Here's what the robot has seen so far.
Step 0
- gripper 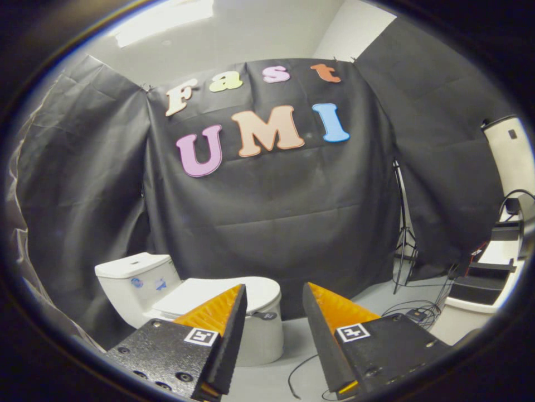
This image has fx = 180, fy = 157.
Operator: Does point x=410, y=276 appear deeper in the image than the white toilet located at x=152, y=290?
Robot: yep
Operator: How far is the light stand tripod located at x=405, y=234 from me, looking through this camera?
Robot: approximately 83.8 cm
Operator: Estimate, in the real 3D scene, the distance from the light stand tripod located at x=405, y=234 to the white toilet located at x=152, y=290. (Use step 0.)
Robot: approximately 131.0 cm
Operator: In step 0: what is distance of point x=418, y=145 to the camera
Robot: approximately 71.2 cm
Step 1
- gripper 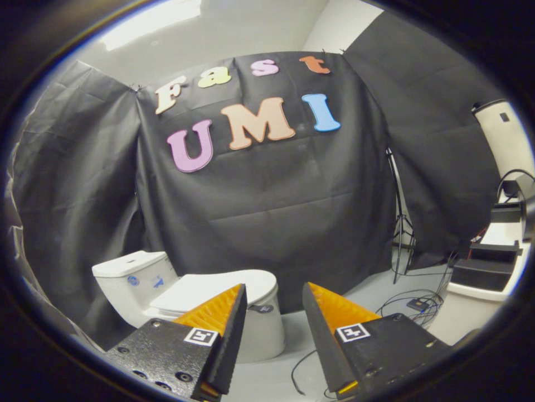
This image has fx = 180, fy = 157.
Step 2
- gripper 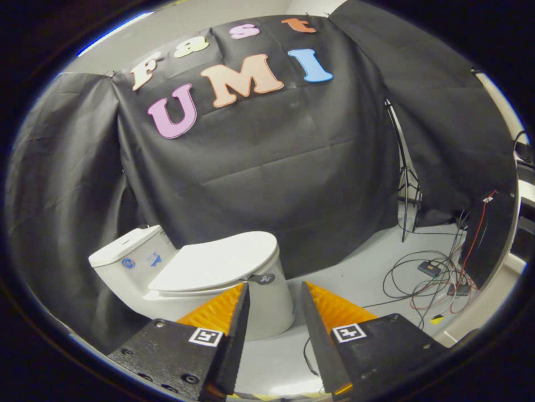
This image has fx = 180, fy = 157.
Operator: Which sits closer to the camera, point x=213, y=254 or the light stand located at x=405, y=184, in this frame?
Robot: point x=213, y=254
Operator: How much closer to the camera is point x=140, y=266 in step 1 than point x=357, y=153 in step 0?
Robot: 39.3 cm
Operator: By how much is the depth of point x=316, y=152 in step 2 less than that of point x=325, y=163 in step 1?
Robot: 11.5 cm
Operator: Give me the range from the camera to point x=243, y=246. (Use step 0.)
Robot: approximately 83.0 cm
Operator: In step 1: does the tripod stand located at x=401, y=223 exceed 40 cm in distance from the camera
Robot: yep
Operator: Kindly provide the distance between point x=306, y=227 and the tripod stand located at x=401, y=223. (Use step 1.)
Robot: approximately 62.4 cm
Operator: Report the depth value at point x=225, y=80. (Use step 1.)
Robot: approximately 93.4 cm
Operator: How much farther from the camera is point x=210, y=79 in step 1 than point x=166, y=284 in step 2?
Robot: 57.5 cm
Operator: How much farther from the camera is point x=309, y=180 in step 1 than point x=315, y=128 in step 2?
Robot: 12.8 cm
